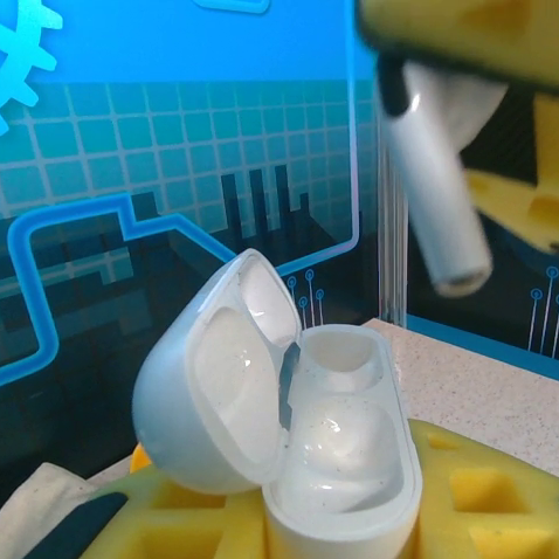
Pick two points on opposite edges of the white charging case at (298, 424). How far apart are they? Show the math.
Real span ~ 4.0 cm
Opposite edges: (170, 326), (417, 515)
Span in the image = sqrt((417 - 170)**2 + (515 - 326)**2) = 311 px
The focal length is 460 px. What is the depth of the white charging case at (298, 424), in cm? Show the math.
Distance = focal length * real span / span in the image = 460 * 4.0 / 311 = 5.9 cm
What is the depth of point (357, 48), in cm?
67.9
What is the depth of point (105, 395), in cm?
50.1
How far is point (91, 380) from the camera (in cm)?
48.7
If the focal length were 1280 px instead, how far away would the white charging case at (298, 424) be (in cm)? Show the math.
Distance = focal length * real span / span in the image = 1280 * 4.0 / 311 = 16.5 cm
